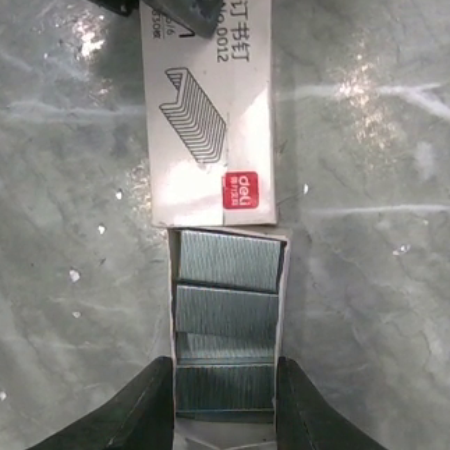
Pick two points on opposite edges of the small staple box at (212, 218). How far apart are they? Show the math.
Physical span ≈ 3.2 cm
Edge pixels: (154, 222), (276, 214)
Span in the image = √((276 - 154)² + (222 - 214)²) = 122 px
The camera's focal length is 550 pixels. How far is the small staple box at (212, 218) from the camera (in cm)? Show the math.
Depth = focal length × physical span / span in the image = 550 × 3.2 / 122 = 14.4 cm
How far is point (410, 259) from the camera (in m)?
0.14
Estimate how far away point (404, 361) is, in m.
0.15
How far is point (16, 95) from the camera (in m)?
0.15
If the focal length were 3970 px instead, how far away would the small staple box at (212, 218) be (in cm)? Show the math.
Depth = focal length × physical span / span in the image = 3970 × 3.2 / 122 = 104.1 cm
